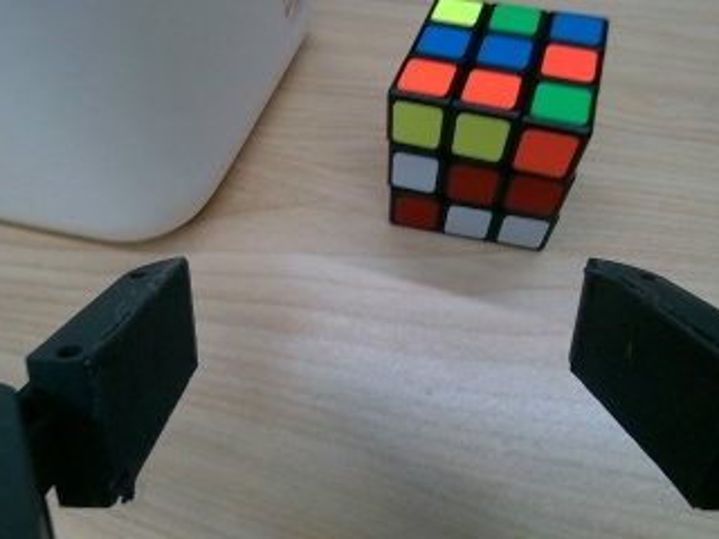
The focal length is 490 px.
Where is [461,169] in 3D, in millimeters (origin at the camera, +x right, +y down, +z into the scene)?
(31, -31, 152)

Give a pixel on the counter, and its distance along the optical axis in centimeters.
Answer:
(340, 371), 15.3 centimeters

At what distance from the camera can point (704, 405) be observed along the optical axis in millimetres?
68

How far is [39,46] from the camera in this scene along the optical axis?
115 mm

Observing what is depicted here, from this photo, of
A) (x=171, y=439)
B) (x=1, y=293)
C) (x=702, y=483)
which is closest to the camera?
(x=702, y=483)

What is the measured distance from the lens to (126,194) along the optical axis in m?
0.155

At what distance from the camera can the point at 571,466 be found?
0.137 m

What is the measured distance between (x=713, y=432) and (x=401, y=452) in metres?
0.086

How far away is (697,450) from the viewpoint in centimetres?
6.9

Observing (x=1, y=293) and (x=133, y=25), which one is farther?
(x=1, y=293)

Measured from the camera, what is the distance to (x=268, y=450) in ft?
0.460

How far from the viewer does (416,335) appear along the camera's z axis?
159mm

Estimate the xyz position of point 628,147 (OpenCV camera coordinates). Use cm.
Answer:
(11.0, -5.1, 20.4)

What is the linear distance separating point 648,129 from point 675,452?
17.8 centimetres

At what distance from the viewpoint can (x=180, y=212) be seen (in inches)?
6.69

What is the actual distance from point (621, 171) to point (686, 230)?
0.108 feet

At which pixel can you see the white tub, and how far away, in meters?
[68,99], 0.127 meters

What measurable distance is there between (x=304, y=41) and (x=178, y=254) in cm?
13.9

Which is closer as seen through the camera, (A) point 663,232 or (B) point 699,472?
(B) point 699,472
